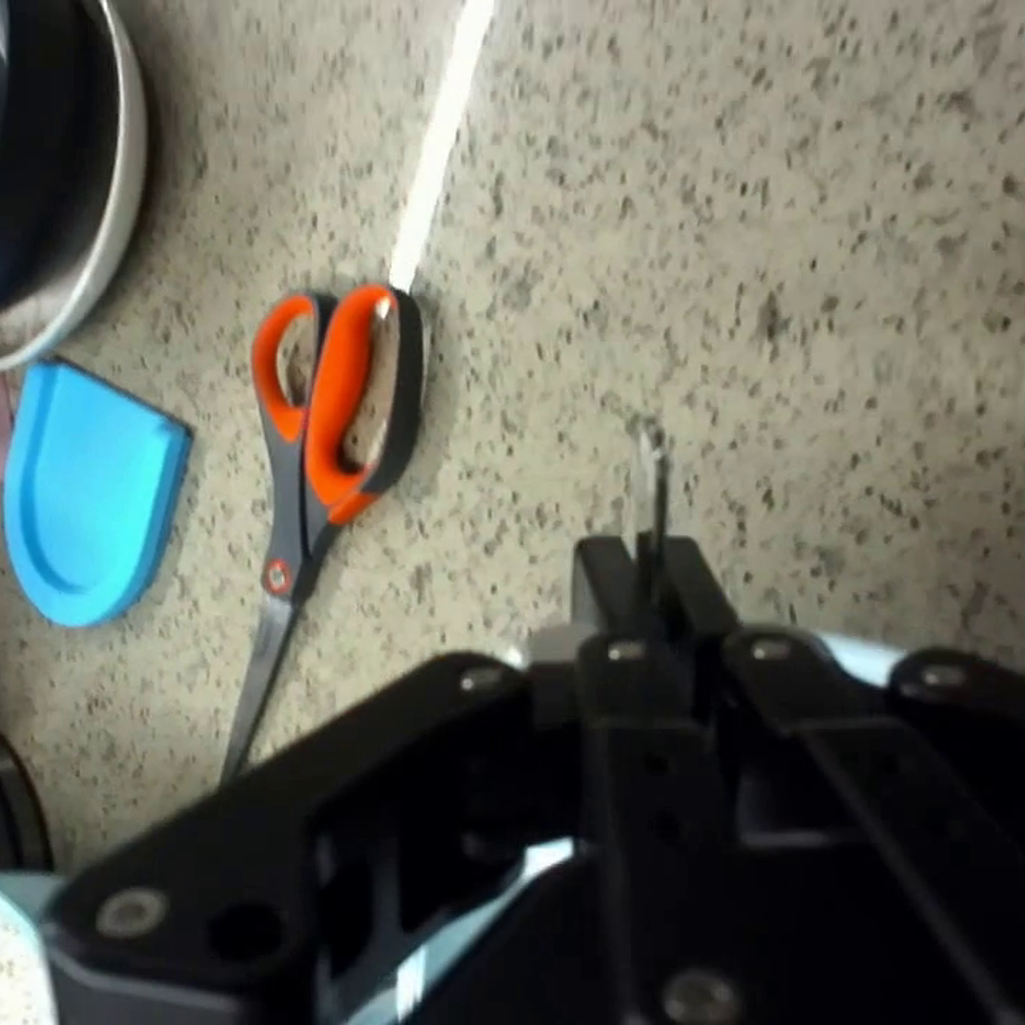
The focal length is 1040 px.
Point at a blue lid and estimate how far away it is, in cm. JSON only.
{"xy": [97, 460], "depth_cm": 45.0}
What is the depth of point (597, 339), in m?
0.31
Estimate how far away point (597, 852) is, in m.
0.09
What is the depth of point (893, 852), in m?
0.09
